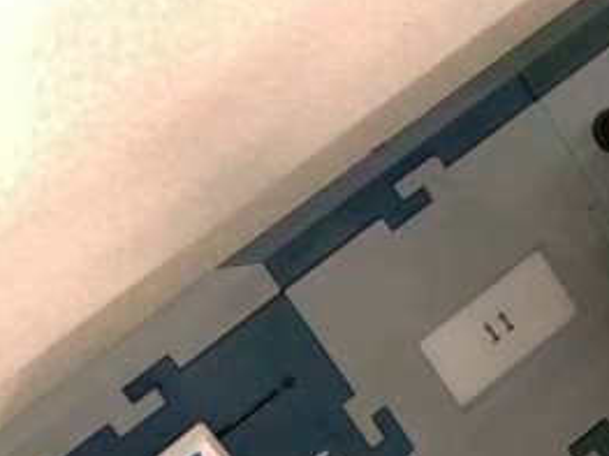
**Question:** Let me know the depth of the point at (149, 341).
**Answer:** Somewhere near 0.284 m.

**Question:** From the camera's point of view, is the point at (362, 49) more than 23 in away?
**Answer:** No

